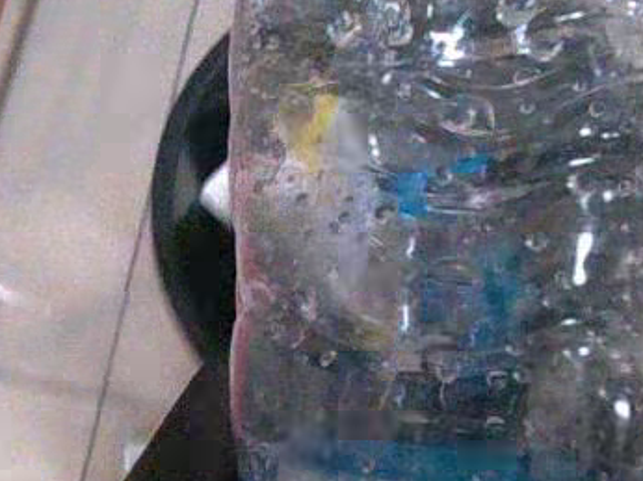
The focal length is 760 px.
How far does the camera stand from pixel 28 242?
2.005 feet

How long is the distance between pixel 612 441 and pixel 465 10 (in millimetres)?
43

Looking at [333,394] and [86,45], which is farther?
[86,45]

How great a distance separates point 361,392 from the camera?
6.4cm

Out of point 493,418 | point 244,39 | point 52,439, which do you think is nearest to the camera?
point 493,418

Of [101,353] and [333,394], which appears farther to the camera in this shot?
[101,353]

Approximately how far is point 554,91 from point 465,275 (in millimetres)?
20

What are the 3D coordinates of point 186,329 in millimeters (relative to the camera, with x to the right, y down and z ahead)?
(-63, 42, 350)

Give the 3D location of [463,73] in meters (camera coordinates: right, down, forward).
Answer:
(0.014, -0.016, 0.074)

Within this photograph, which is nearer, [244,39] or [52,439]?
[244,39]

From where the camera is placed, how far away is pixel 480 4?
7.5 cm

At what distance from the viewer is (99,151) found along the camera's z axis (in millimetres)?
634

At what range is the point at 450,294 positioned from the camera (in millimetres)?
66

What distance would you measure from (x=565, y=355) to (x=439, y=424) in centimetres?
1.3

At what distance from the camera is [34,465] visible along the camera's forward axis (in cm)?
56.6

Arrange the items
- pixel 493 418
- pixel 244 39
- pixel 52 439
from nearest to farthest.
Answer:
pixel 493 418 → pixel 244 39 → pixel 52 439

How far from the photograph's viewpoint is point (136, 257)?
61.4 cm

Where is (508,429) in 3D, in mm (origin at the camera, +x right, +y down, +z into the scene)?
(16, 16, 61)

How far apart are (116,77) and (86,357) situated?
0.235 meters

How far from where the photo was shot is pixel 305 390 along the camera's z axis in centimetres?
6.6

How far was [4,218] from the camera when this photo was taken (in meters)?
0.615

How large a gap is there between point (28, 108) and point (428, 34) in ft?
2.047
